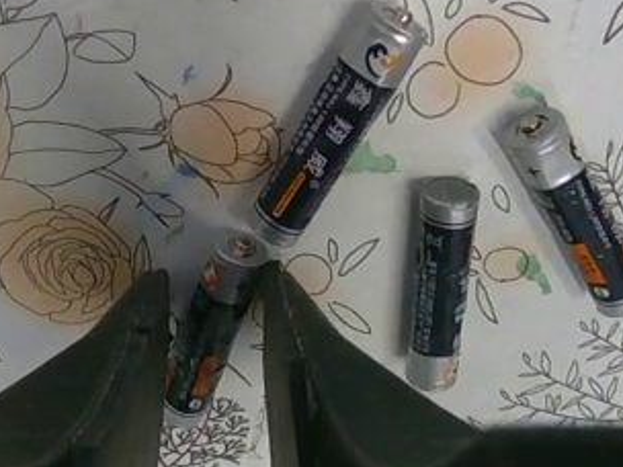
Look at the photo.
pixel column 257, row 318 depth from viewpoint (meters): 0.156
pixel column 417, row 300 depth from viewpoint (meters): 0.148
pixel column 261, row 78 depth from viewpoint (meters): 0.129
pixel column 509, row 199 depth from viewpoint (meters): 0.146
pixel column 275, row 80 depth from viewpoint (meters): 0.129
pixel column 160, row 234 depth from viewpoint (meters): 0.144
